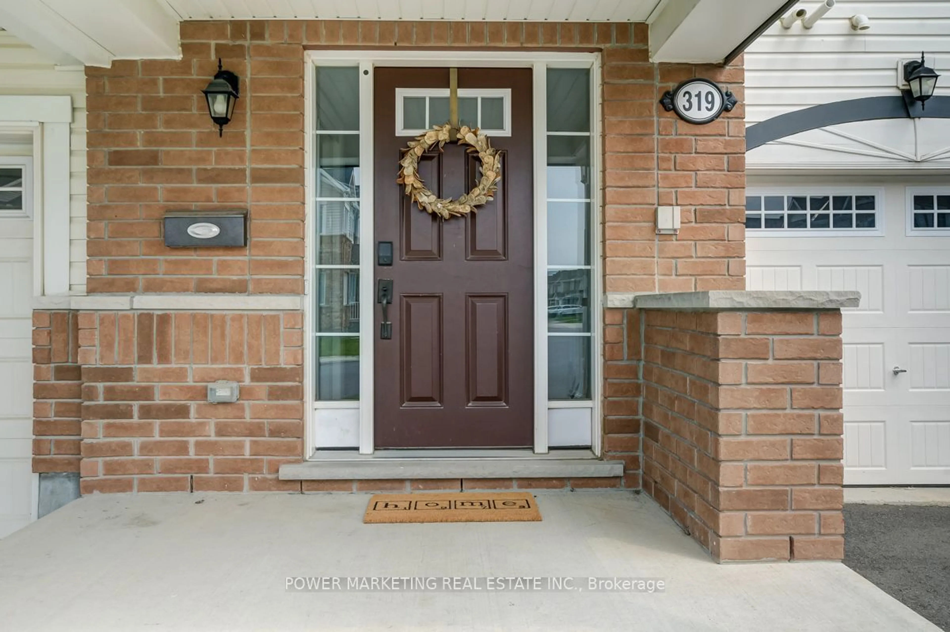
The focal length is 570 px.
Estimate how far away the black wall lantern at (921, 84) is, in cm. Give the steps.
Edge pixels: (905, 62), (930, 98)
Real span ~ 26.1 cm
Span in pixels = sqrt((930 - 905)**2 + (98 - 62)**2) = 44 px
Distance from the camera = focal length * real span / span in pixels = 570 * 26.1 / 44 = 338.1 cm
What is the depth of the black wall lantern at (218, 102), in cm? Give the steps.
Edge pixels: (220, 58), (220, 136)
Real span ~ 38.5 cm
Span in pixels = 136 - 58 = 78 px
Distance from the camera = focal length * real span / span in pixels = 570 * 38.5 / 78 = 281.3 cm
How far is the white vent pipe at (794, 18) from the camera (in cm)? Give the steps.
Edge pixels: (781, 26), (805, 9)
Real span ~ 18.2 cm
Span in pixels = sqrt((805 - 781)**2 + (26 - 9)**2) = 29 px
Distance from the camera = focal length * real span / span in pixels = 570 * 18.2 / 29 = 357.7 cm
